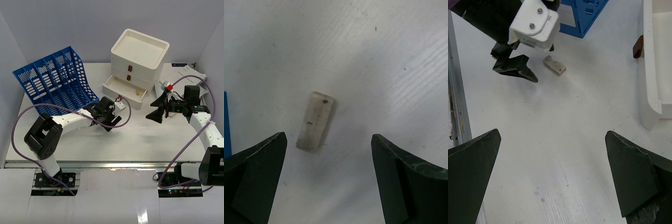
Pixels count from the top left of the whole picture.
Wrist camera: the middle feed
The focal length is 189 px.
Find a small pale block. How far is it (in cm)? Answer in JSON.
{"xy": [316, 122], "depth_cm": 16.3}
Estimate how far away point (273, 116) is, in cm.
17.8
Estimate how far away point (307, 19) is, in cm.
14.8
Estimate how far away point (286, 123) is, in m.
0.178
